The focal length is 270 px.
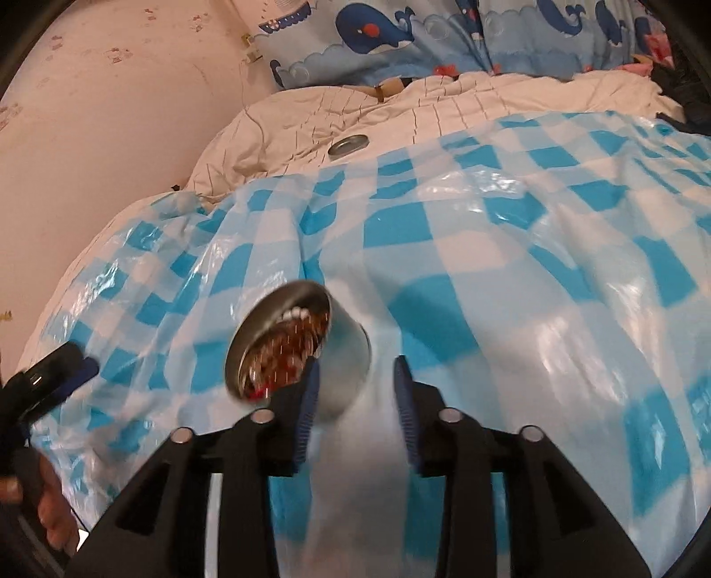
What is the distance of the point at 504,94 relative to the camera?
0.431 m

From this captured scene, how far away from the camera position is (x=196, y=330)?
0.817 ft

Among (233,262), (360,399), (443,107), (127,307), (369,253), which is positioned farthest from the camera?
(443,107)

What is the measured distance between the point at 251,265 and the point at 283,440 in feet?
0.734

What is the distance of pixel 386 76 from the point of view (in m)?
0.715

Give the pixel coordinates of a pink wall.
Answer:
(88, 133)

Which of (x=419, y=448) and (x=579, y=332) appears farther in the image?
(x=579, y=332)

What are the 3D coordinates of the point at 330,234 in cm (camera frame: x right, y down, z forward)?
(-2.8, -6.9, 29.0)

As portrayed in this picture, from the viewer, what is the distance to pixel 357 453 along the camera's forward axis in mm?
136

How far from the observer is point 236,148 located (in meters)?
0.635

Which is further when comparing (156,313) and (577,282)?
(156,313)

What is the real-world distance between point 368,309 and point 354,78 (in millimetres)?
972

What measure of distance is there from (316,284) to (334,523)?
15.0 cm

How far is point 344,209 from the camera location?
33.5 centimetres

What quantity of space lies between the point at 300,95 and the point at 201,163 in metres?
0.445

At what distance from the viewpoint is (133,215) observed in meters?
0.387

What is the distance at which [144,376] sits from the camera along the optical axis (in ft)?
0.890

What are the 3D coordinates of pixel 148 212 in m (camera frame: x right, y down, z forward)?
(-0.406, -0.169, 0.401)
